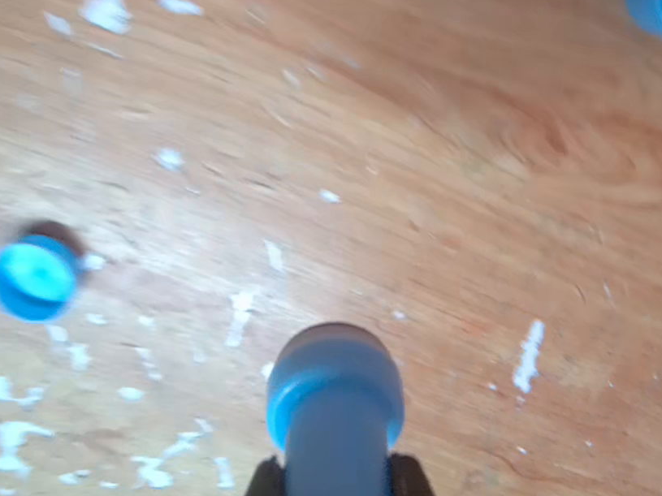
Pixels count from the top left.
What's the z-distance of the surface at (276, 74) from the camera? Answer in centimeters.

15.6

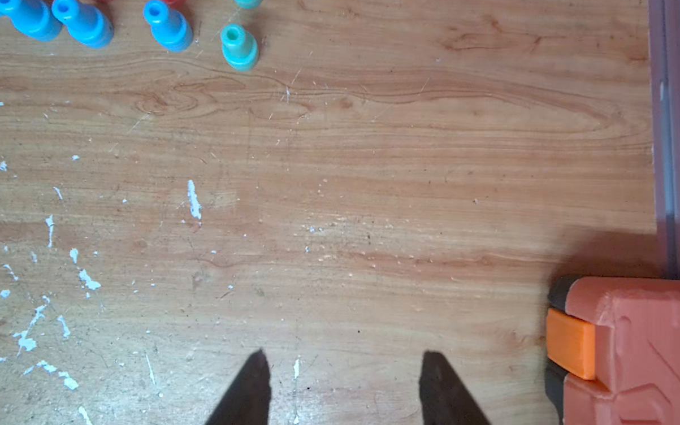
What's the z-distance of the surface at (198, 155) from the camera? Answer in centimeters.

28.9

